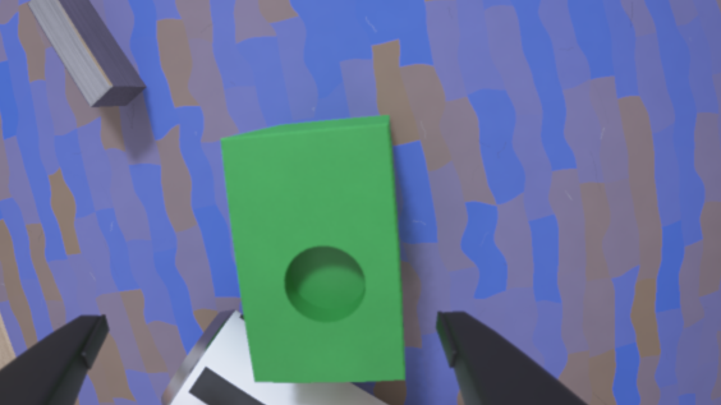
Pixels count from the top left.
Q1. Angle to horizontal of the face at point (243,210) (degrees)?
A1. 0

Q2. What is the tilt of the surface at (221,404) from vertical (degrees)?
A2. 75

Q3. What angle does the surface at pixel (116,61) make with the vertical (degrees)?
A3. 0

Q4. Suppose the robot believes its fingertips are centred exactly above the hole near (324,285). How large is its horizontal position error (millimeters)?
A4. 10

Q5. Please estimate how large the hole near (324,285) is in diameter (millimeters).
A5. 22

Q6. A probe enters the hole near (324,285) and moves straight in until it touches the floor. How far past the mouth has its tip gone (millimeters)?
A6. 10

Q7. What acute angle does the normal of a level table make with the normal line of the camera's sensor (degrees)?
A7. 12

